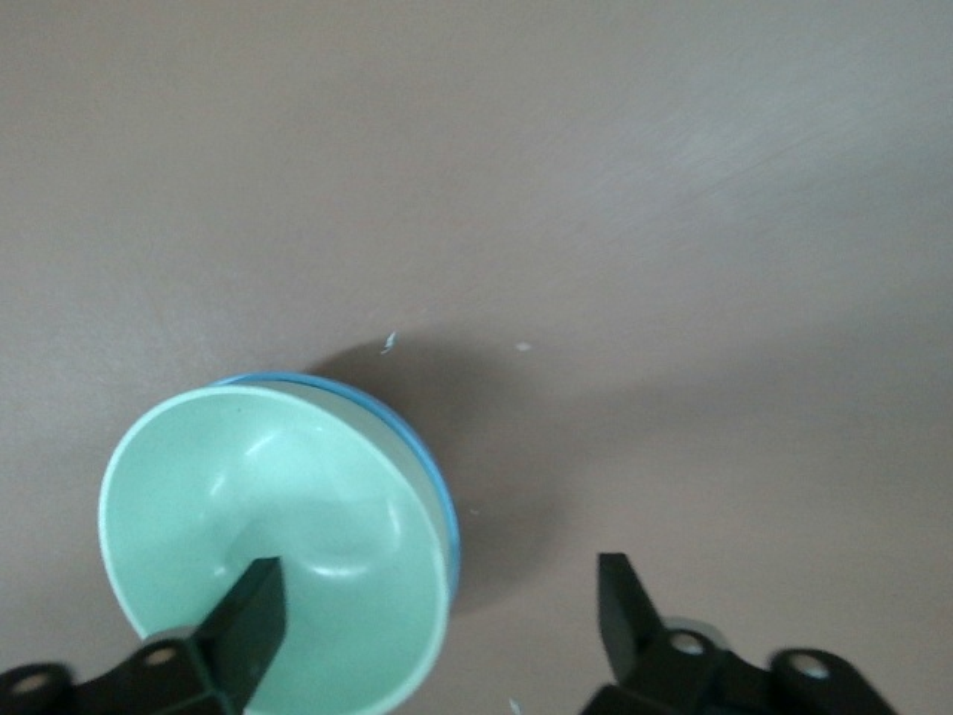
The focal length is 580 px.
how far left right up down to get on the blue bowl near (425, 455)
(Unit: cm) A rough figure will do.
left 1, then up 2

Is the gripper going to be short of the blue bowl near (425, 455) even after moving 10 cm in the direction it points? Return a boolean.
false

